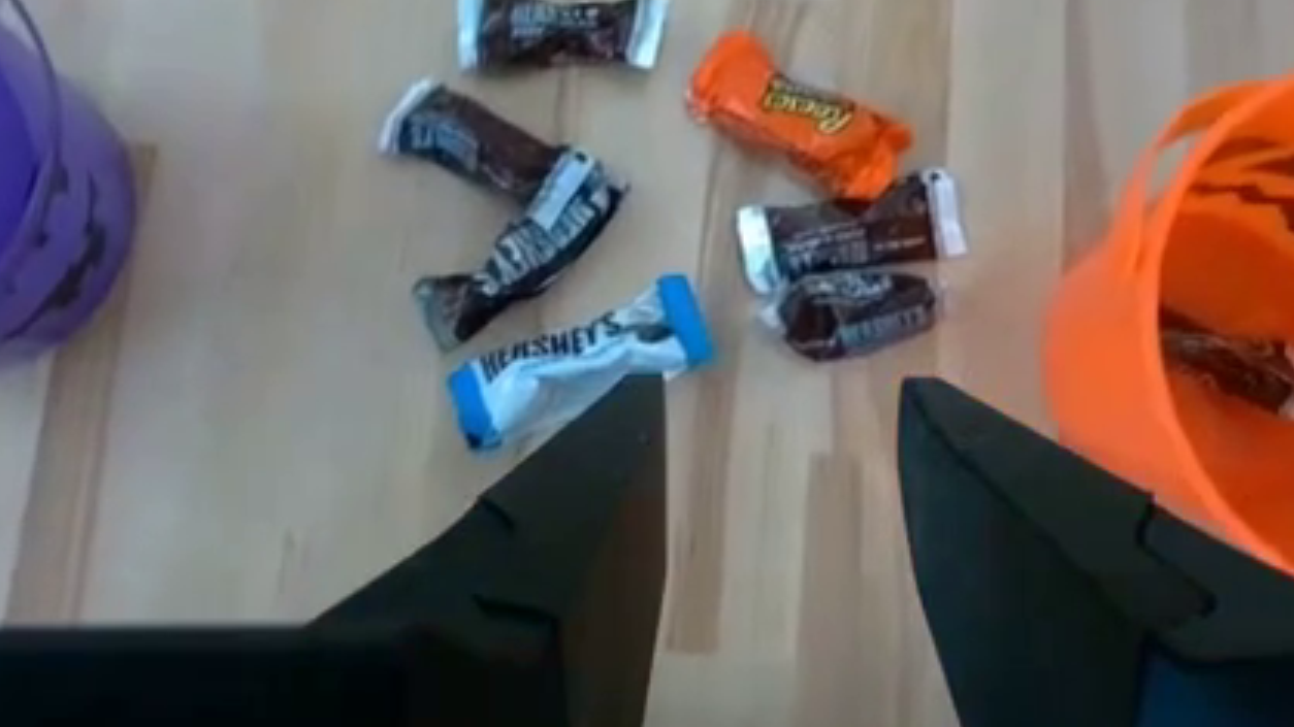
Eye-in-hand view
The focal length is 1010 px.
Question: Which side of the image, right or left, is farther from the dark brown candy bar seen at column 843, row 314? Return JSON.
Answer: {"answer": "left"}

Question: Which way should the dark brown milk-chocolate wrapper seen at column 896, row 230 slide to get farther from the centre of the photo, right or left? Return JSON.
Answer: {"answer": "right"}

